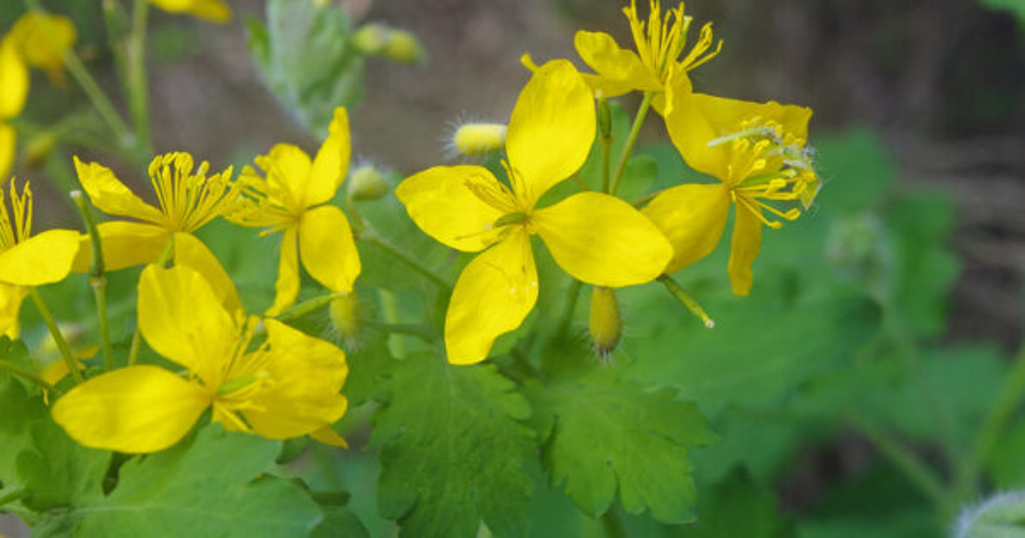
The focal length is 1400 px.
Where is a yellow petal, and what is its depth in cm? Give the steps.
Pixel: (132, 410)
Edges: (53, 417), (209, 402)
Apparent size = √((209 - 53)² + (417 - 402)²) = 157 px
Actual size ≈ 1.2 cm
Depth = focal length · actual size / apparent size = 1400 · 1.2 / 157 = 10.7 cm
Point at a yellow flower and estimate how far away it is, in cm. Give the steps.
Pixel: (516, 217)
Edges: (451, 361), (591, 98)
Apparent size = √((591 - 451)² + (361 - 98)²) = 298 px
Actual size ≈ 2.5 cm
Depth = focal length · actual size / apparent size = 1400 · 2.5 / 298 = 11.7 cm
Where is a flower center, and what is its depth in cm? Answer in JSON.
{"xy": [190, 192], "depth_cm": 12.5}
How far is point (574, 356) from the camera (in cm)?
13.0
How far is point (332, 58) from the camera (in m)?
0.18
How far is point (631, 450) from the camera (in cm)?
12.4
